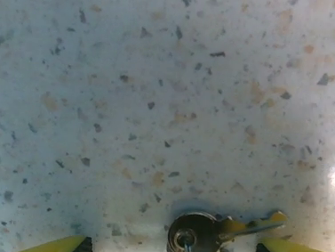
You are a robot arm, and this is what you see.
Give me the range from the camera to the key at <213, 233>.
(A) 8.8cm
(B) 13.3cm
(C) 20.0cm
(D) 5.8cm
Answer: A
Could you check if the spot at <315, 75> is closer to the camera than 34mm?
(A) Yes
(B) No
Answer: B
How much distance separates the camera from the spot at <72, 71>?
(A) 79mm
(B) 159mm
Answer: A
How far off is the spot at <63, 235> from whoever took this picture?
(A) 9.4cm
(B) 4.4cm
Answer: A
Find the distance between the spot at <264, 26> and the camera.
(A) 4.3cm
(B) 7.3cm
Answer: B
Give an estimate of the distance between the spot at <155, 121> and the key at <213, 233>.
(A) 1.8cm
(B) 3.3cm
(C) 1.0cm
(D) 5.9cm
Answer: B
